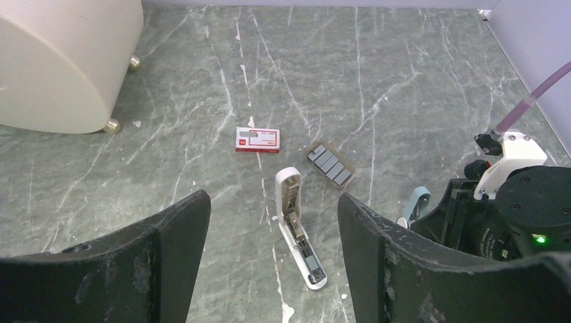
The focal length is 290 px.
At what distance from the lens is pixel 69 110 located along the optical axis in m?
0.354

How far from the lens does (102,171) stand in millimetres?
414

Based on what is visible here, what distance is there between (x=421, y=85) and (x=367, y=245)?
0.574m

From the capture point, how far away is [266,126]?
487 millimetres

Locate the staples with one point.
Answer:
(256, 140)

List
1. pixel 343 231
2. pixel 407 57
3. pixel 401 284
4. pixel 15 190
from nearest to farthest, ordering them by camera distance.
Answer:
pixel 401 284, pixel 343 231, pixel 15 190, pixel 407 57

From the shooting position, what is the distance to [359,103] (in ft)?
1.765

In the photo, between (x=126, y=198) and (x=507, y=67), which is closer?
(x=126, y=198)

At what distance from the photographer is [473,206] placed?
0.971 ft

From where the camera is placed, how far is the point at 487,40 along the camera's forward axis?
0.677m

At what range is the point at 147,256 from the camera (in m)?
0.082

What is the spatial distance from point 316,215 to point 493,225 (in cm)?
22.0

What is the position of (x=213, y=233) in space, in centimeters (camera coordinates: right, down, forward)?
(-9.9, 9.8, 40.1)

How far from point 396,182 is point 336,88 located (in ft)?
0.668

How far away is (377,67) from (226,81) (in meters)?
0.302

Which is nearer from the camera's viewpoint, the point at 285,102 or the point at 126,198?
the point at 126,198

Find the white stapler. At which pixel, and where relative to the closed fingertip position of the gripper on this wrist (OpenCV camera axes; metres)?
(297, 232), offset (0.023, 0.075, 0.239)

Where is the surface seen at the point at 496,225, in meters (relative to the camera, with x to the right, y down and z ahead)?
(0.205, 0.060, 0.278)

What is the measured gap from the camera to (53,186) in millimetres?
396
